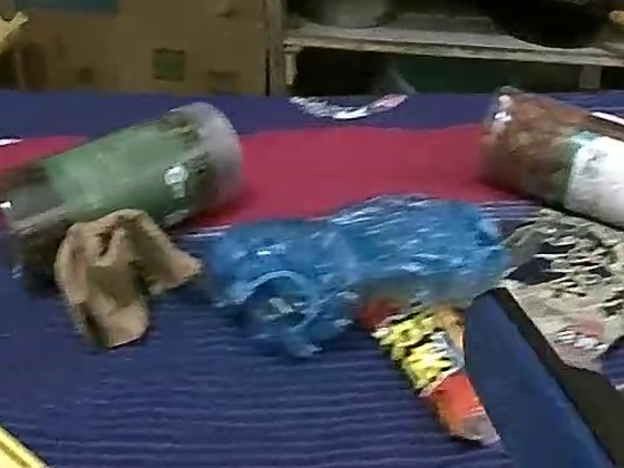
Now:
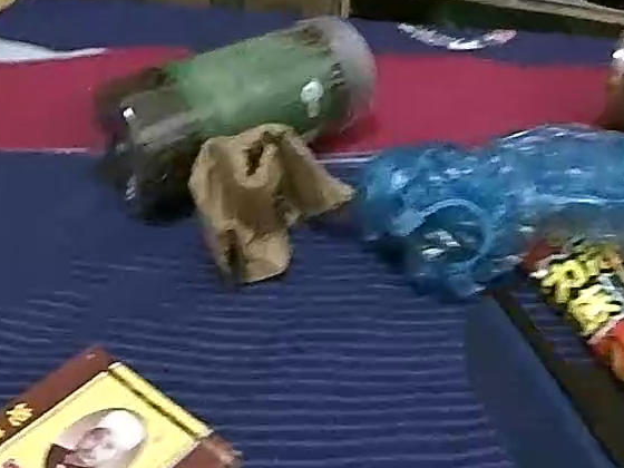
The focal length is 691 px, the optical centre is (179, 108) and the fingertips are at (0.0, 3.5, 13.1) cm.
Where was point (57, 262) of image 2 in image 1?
out of view
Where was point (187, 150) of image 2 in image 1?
[58, 234]
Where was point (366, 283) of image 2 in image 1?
[214, 345]
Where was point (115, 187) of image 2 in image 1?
[5, 266]
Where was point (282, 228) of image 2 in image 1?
[143, 299]
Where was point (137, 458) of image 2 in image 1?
out of view
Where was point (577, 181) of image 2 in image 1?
[401, 249]
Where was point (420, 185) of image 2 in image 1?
[252, 259]
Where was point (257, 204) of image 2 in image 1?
[115, 280]
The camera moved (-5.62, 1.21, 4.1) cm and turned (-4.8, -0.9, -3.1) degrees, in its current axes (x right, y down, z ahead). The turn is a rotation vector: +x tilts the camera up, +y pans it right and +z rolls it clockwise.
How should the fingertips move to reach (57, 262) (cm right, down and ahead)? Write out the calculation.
Match in image 1: out of view, so can't triangulate
Estimated depth ~ 26.5 cm
Right of the camera ~ -4.8 cm
Down from the camera ~ 6.1 cm
Offset = (right, down, depth) - fingertips = (-4.8, 6.1, 26.5) - (0.0, 3.5, 13.1) = (-4.8, 2.6, 13.4) cm
Is that point where the fingertips would close? no
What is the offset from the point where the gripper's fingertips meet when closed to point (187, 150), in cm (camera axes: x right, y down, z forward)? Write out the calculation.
Match in image 1: (58, 234)
Lens distortion: small
With the camera's turn undone = (58, 234) rotated by (4.8, 0.9, 3.1) degrees = (65, 168)
Parallax in x = 65 - 187 = -122 px
Pixels from centre = 65 - 179 = -114 px
Depth = (focal length * move right - pixels from centre * move ahead) / parallax = (691 * (-5.62) - (-114) * 4.1) / (-122) = (-3883.42 - (-467.4)) / (-122) = -3416.02 / (-122) = 28.0 cm
Right of the camera = (x - centre x) * depth / focal length = (187 - 179) * 28.0 / 691 = 0.3 cm
Down from the camera = (y - centre y) * depth / focal length = (150 - 108) * 28.0 / 691 = 1.7 cm
Offset = (right, down, depth) - fingertips = (0.3, 1.7, 28.0) - (0.0, 3.5, 13.1) = (0.3, -1.8, 14.9) cm
Is that point where the fingertips would close? no
